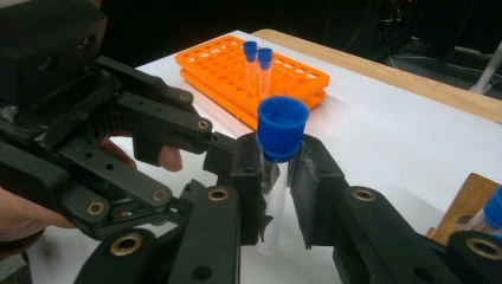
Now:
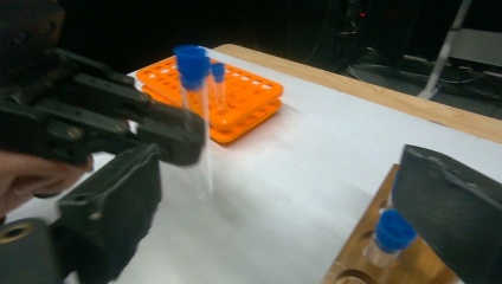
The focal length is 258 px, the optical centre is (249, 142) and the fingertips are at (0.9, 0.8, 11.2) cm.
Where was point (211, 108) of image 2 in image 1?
[252, 96]
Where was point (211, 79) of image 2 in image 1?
[255, 66]
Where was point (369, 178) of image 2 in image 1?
[429, 184]
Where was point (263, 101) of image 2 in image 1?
[308, 91]
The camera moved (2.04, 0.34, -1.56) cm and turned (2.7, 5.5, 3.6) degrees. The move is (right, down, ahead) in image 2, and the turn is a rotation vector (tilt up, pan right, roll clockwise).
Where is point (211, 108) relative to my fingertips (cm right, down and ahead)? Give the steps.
In image 1: (252, 96)
Lens distortion: small
With the camera's turn undone = (252, 96) rotated by (-2.7, -5.5, -3.6) degrees = (225, 109)
Shift in x = 225 - 211 = 14 px
Pixels from centre = 225 - 249 = -24 px
Depth = (focal length · move right - pixels from centre · move ahead) / shift = (258 · 2.04 - (-24) · (-1.56)) / 14 = (526.32 - 37.44) / 14 = 488.88 / 14 = 34.9 cm
Right of the camera = (x - centre x) · depth / focal length = (211 - 249) · 34.9 / 258 = -5.1 cm
Down from the camera = (y - centre y) · depth / focal length = (108 - 142) · 34.9 / 258 = -4.6 cm
From the fingertips = (right, down, depth) - fingertips = (-5.1, -4.6, 34.9) - (0.9, 0.8, 11.2) = (-6.0, -5.4, 23.7) cm
If I closed now, would that point be between the fingertips? no
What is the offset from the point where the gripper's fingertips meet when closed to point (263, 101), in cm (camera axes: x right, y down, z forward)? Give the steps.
In image 1: (308, 91)
Lens distortion: small
With the camera's turn undone = (308, 91) rotated by (-2.7, -5.5, -3.6) degrees = (279, 102)
Shift in x = 279 - 263 = 16 px
Pixels from centre = 279 - 249 = 30 px
Depth = (focal length · move right - pixels from centre · move ahead) / shift = (258 · 2.04 - 30 · (-1.56)) / 16 = (526.32 - (-46.8)) / 16 = 573.12 / 16 = 35.8 cm
Right of the camera = (x - centre x) · depth / focal length = (263 - 249) · 35.8 / 258 = 1.9 cm
Down from the camera = (y - centre y) · depth / focal length = (101 - 142) · 35.8 / 258 = -5.7 cm
From the fingertips = (right, down, depth) - fingertips = (1.9, -5.7, 35.8) - (0.9, 0.8, 11.2) = (1.0, -6.5, 24.6) cm
If I closed now, would that point be between the fingertips? no
